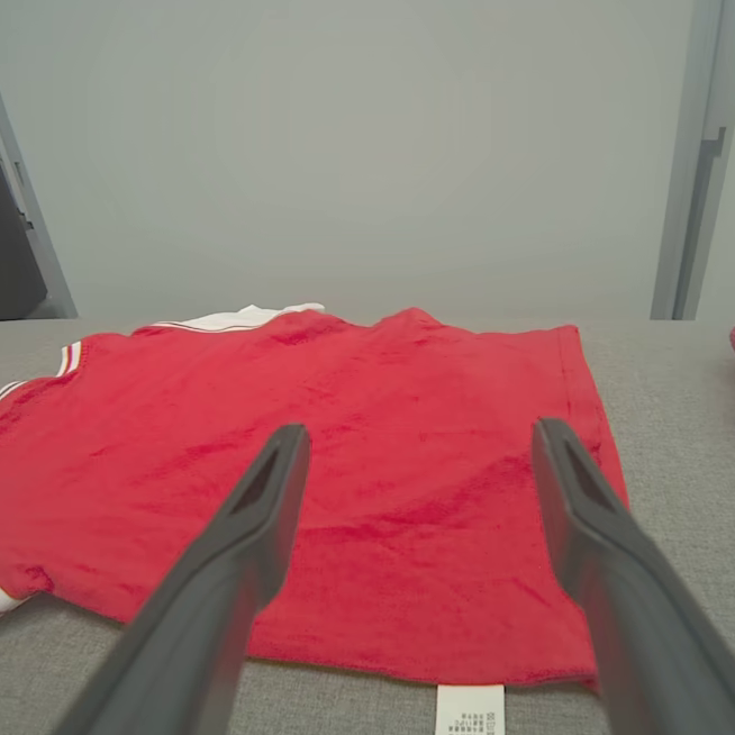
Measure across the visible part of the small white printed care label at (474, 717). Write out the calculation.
Real size: about 2.4 cm
Edges: (436, 717), (504, 717)
Apparent size = 504 - 436 = 68 px
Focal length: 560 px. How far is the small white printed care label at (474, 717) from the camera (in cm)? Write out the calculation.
Depth = focal length * real size / apparent size = 560 * 2.4 / 68 = 19.8 cm
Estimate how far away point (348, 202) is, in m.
0.79
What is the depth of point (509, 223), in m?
0.77
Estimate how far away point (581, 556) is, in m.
0.08
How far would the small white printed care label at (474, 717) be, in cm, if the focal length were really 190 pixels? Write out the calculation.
Depth = focal length * real size / apparent size = 190 * 2.4 / 68 = 6.7 cm
